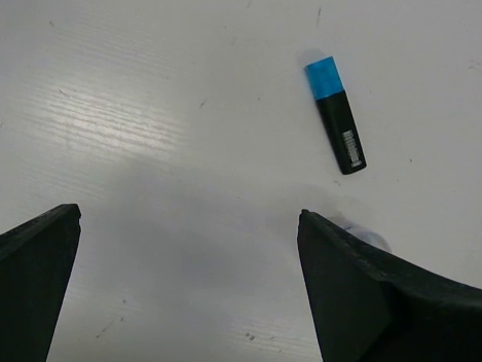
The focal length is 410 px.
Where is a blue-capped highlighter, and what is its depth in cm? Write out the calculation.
Pixel: (322, 74)
Opposite edges: (318, 62), (356, 171)
Apparent size = √((356 − 318)² + (171 − 62)²) = 115 px
True size ≈ 10.3 cm
Distance = focal length × true size / apparent size = 410 × 10.3 / 115 = 36.7 cm
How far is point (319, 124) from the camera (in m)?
0.37
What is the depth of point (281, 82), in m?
0.36
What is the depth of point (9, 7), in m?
0.33
